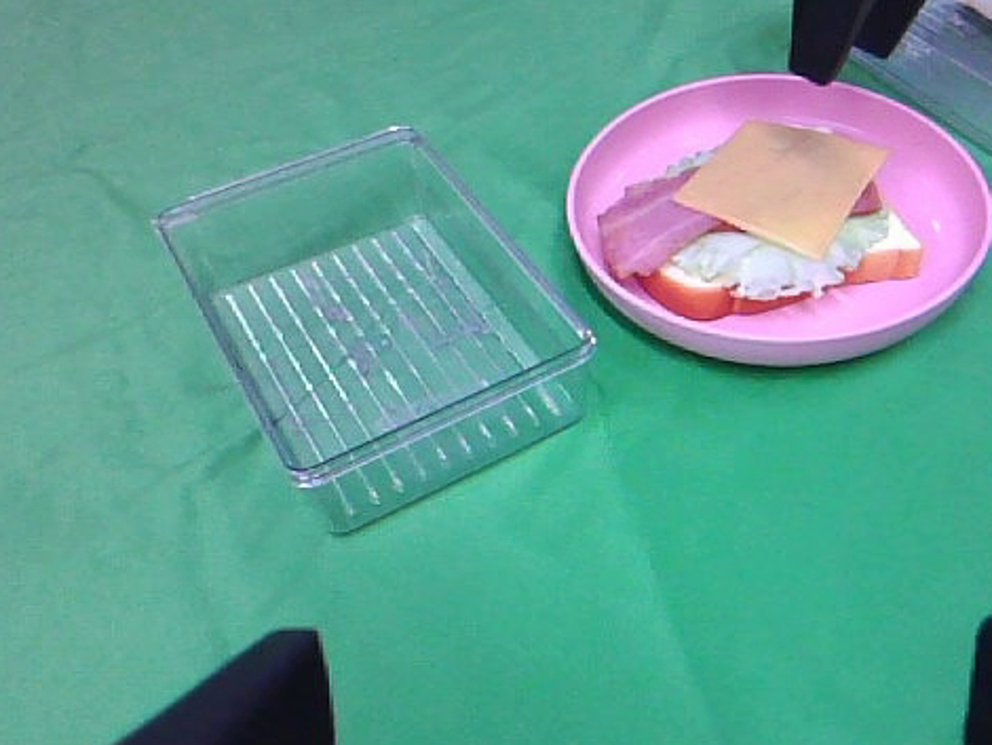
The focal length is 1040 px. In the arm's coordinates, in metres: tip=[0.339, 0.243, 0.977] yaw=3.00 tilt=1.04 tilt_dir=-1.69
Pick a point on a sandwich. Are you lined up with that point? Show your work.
Sandwich: pixel (750, 226)
Spot straight below the gripper: below the picture
Offset right in the picture ≈ 0.050 m
Offset up in the picture ≈ 0.331 m
Picture right, in the arm's axes = (cos(yaw), sin(yaw)) = (cos(3.00), sin(3.00)) = (-0.990, 0.141)
Picture up, in the arm's axes = (-sin(yaw), cos(yaw)) = (-0.141, -0.990)
Move = offset right × picture right + offset up × picture up = 0.050 × (-0.990, 0.141) + 0.331 × (-0.141, -0.990) = (-0.096, -0.321) m
Goal = tip + move = (0.339, 0.243) + (-0.096, -0.321) = (0.243, -0.078) m
Distance to move = √((-0.096)² + (-0.321)²) = 0.335 m
Lined up (within 0.02 m)? 0.335 ≥ 0.02, so no
